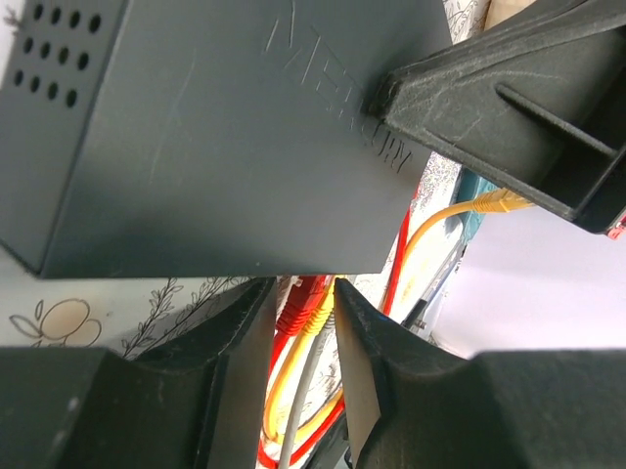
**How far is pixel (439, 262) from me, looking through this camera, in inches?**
Maybe 20.0 in.

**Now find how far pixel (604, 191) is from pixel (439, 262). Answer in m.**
It comes to 0.393 m.

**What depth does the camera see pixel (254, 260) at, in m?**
About 0.095 m.

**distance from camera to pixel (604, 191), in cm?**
12.5 cm or so.

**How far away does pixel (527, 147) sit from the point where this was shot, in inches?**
Around 5.0 in.

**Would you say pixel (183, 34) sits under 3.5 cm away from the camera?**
no

